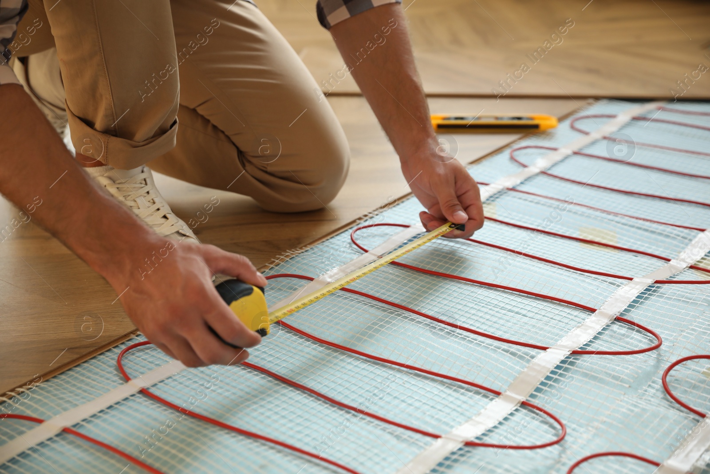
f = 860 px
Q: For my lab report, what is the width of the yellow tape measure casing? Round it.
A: 0.04 m wide.
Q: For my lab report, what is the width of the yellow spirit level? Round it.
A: 0.03 m wide.
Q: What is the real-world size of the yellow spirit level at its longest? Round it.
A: around 0.24 m
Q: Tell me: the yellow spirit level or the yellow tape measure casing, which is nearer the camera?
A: The yellow tape measure casing is the nearer one.
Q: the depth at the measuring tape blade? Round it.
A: About 1.07 m from the camera.
